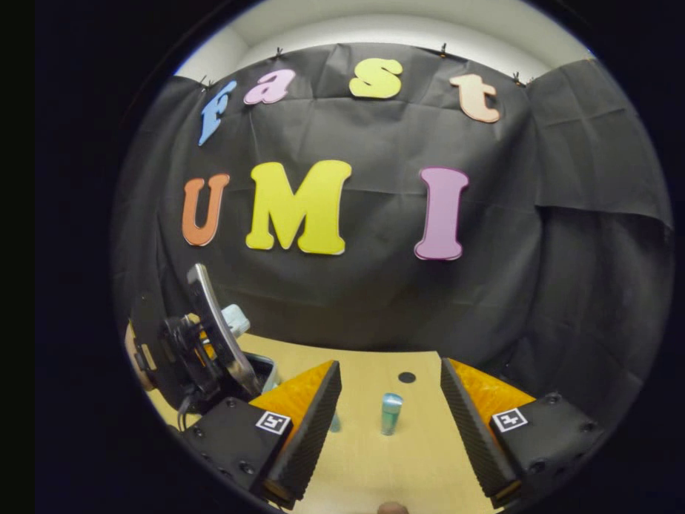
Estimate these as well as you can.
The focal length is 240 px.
(1) Distance of the point at x=437, y=299 from the lens? Answer in millimeters. No need to be exact.
Solution: 783
(2) Estimate depth: the point at x=333, y=193. Answer in millimeters. No need to be exact.
Solution: 754
(3) Find the distance between the point at x=255, y=264 and the camera. Answer in millimeters. No need to be exact.
Solution: 831
